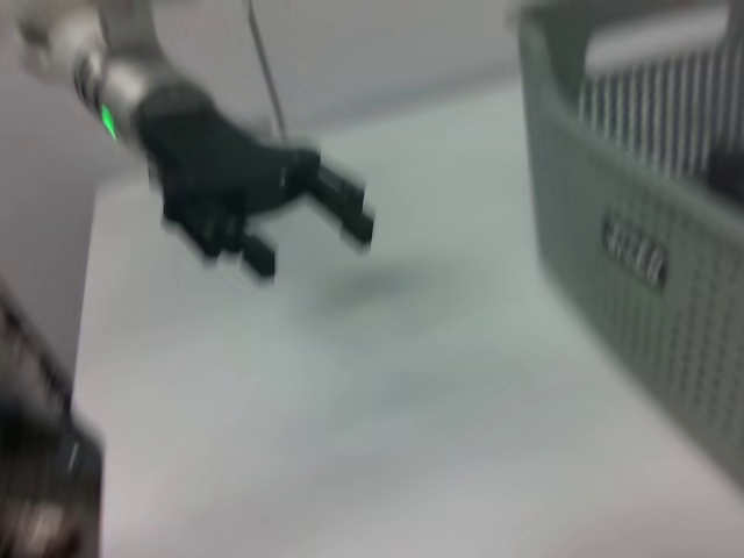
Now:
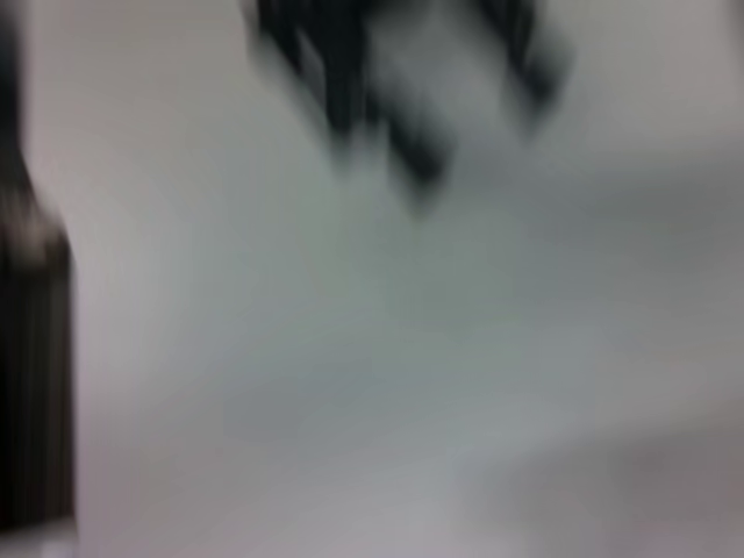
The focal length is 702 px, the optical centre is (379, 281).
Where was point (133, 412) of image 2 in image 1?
[144, 518]
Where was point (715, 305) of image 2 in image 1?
[576, 386]
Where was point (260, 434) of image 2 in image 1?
[245, 520]
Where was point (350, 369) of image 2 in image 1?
[314, 464]
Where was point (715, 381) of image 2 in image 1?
[581, 437]
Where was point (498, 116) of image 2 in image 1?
[415, 284]
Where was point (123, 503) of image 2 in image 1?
out of view
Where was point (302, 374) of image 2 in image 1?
[277, 473]
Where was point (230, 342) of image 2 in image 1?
[221, 458]
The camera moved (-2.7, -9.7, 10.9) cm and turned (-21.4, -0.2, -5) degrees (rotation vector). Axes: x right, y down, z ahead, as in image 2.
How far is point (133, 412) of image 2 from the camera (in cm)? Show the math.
Same point in image 1: (144, 518)
Lens distortion: small
With the camera's turn undone = (144, 518) rotated by (21.4, 0.2, 5) degrees = (150, 228)
Shift in y = 228 - 412 = -184 px
Pixels from centre = 228 - 281 = -53 px
Depth = (focal length · move down - pixels from centre · move ahead) / shift = (702 · (-9.7) - (-53) · 10.9) / (-184) = (-6809.4 - (-577.7)) / (-184) = -6231.7 / (-184) = 33.9 cm
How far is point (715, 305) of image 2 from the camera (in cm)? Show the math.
Same point in image 1: (576, 386)
Lens distortion: small
With the camera's turn undone = (576, 386) rotated by (21.4, 0.2, 5) degrees = (582, 138)
Shift in y = 138 - 305 = -167 px
Pixels from centre = 138 - 281 = -143 px
Depth = (focal length · move down - pixels from centre · move ahead) / shift = (702 · (-9.7) - (-143) · 10.9) / (-167) = (-6809.4 - (-1558.7)) / (-167) = -5250.7 / (-167) = 31.4 cm
